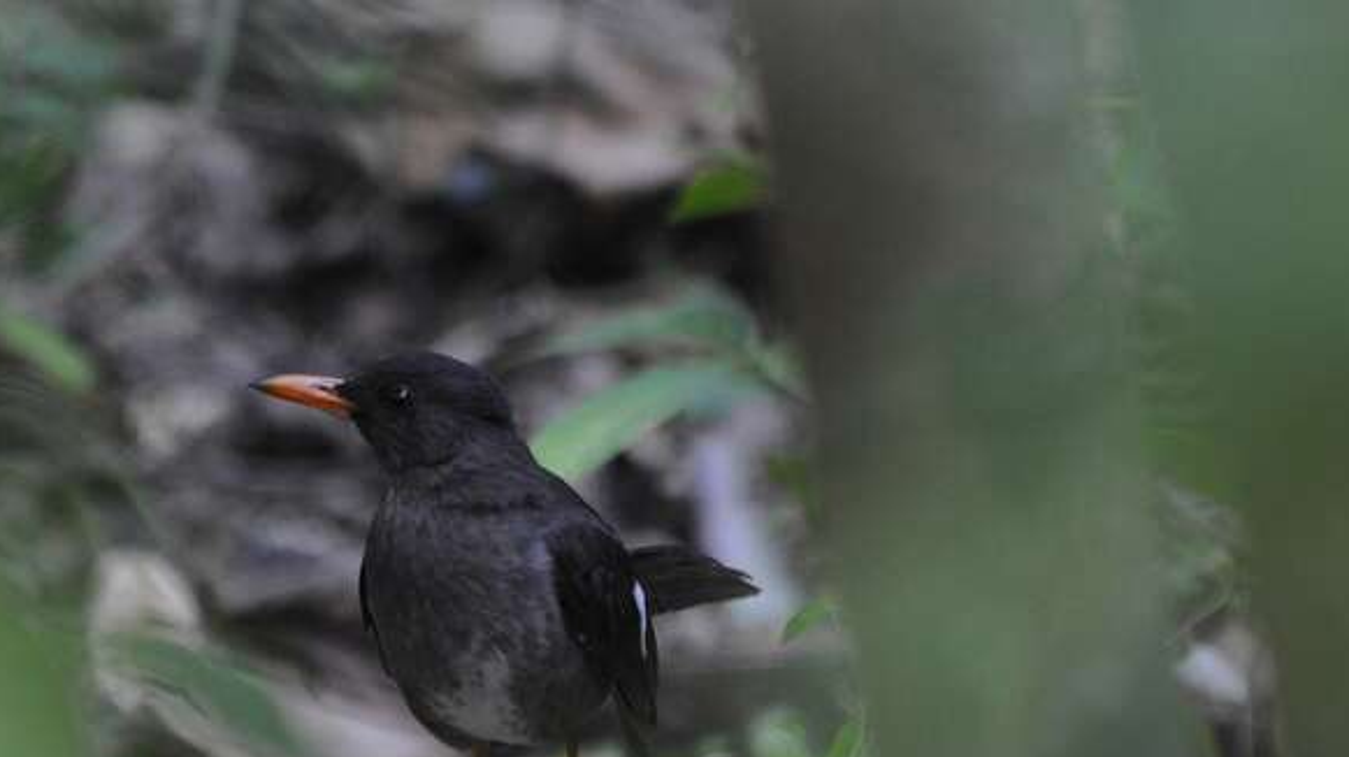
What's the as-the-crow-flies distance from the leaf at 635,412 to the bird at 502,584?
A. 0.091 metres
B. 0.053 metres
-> A
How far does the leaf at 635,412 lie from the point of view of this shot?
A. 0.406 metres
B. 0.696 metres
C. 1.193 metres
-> B
